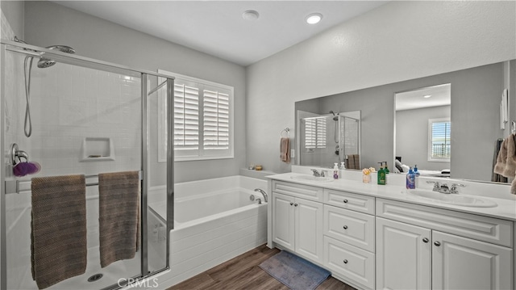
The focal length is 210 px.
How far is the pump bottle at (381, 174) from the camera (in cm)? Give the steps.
Edges: (381, 162), (381, 185)
Real size ≈ 22.4 cm
Size in pixels = 185 − 162 = 23 px
Depth = focal length × real size / size in pixels = 210 × 22.4 / 23 = 204.5 cm
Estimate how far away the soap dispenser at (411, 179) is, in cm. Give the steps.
Edges: (410, 167), (410, 189)
Real size ≈ 19.4 cm
Size in pixels = 189 − 167 = 22 px
Depth = focal length × real size / size in pixels = 210 × 19.4 / 22 = 185.2 cm
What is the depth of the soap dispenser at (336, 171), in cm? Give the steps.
Edges: (336, 162), (336, 179)
Real size ≈ 19.4 cm
Size in pixels = 179 − 162 = 17 px
Depth = focal length × real size / size in pixels = 210 × 19.4 / 17 = 239.6 cm
